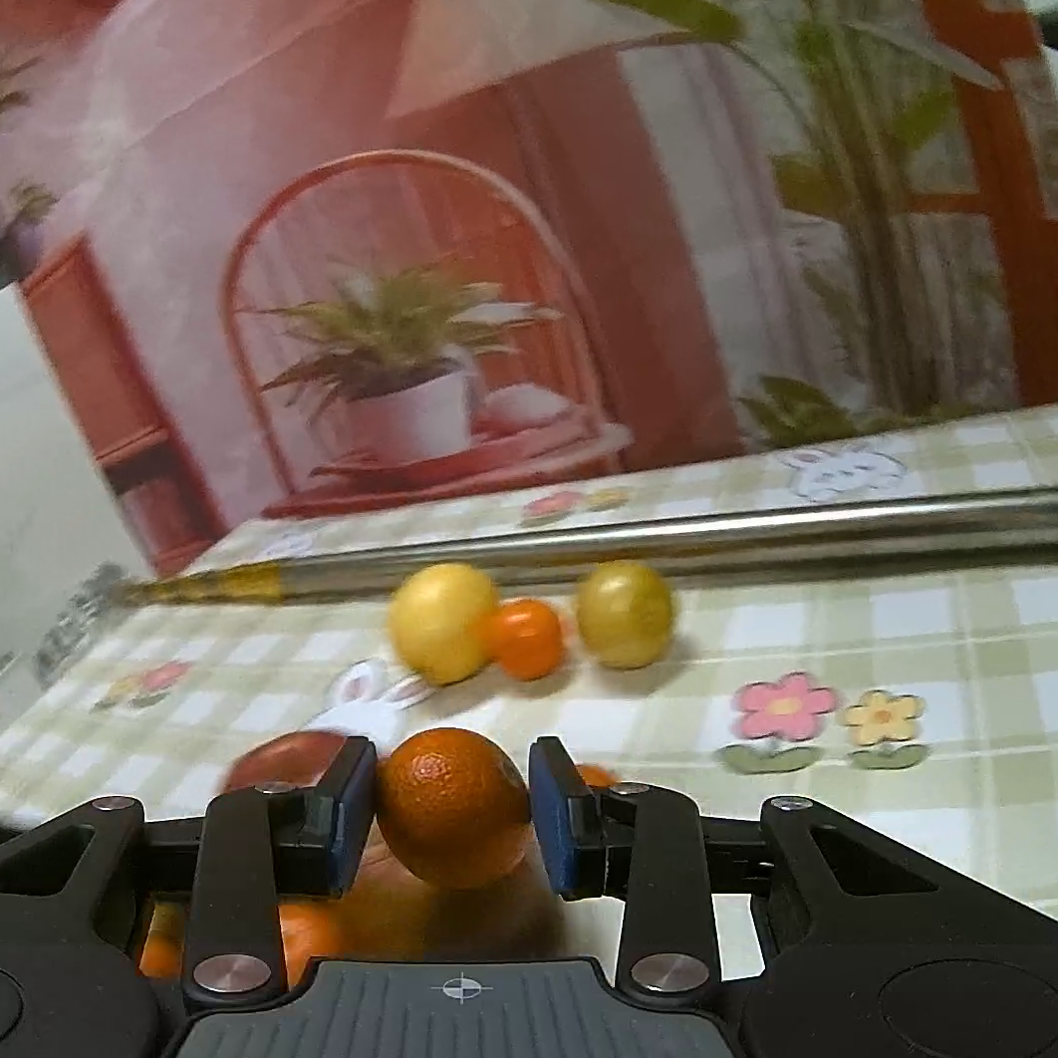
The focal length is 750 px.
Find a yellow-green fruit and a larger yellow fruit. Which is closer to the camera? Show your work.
Yellow-green fruit: pixel (623, 601), depth: about 30.9 cm
Larger yellow fruit: pixel (439, 610), depth: about 35.3 cm
Comparison: 30.9 < 35.3
Closer: yellow-green fruit
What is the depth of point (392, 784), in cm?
13.2
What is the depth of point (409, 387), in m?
0.781
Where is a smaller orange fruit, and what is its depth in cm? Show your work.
Position in the image: (523, 633)
Opposite edges: (483, 639), (564, 639)
Size in the image = 564 - 483 = 81 px
Real size: about 3.8 cm
Depth = focal length * real size / size in the image = 750 * 3.8 / 81 = 35.2 cm
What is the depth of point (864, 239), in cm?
53.0
